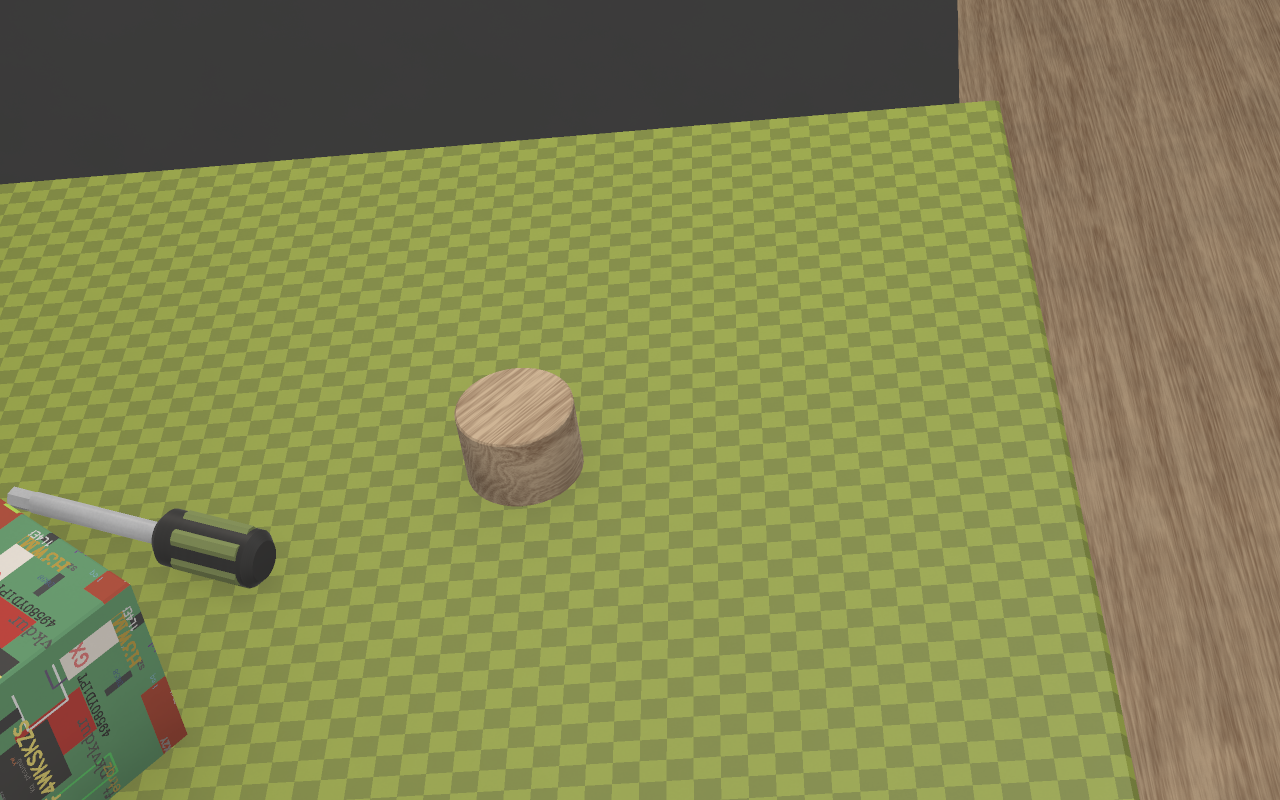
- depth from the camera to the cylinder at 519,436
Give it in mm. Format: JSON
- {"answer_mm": 719}
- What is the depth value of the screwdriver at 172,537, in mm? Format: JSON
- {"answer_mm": 714}
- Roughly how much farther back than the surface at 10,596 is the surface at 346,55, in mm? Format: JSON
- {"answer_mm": 613}
